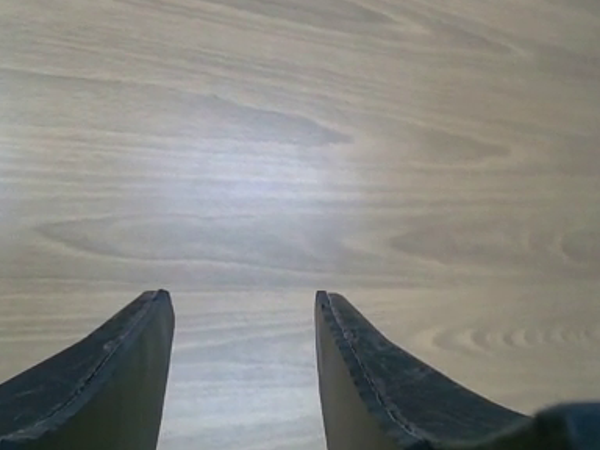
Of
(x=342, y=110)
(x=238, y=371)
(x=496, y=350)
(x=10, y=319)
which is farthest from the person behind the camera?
(x=496, y=350)

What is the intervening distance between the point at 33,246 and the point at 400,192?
0.228 meters

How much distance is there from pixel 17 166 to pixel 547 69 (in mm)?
379

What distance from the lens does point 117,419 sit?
0.092 m

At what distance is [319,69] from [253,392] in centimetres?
19.9

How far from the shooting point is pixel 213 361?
13.61 inches

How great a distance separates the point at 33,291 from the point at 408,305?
23.4cm

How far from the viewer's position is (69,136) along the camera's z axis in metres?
0.308

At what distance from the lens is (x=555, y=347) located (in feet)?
1.563

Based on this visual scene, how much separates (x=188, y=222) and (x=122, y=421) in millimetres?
247

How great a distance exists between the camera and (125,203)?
0.322 meters

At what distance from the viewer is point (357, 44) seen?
1.277 ft

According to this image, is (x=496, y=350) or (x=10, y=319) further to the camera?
(x=496, y=350)

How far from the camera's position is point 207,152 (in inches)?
13.52

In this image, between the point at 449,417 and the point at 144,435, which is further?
the point at 144,435

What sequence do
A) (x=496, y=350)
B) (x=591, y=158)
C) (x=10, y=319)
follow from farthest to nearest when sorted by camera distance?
(x=591, y=158), (x=496, y=350), (x=10, y=319)

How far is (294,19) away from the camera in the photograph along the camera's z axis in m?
0.369

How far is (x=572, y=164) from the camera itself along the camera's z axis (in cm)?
48.3

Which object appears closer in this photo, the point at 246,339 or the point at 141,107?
the point at 141,107

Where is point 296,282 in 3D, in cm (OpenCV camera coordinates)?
(-0.3, 3.5, 37.1)

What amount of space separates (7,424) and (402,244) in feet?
1.158

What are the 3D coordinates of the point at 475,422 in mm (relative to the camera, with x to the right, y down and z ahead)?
(20, 23, 71)

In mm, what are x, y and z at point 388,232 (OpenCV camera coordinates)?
(57, 5, 402)
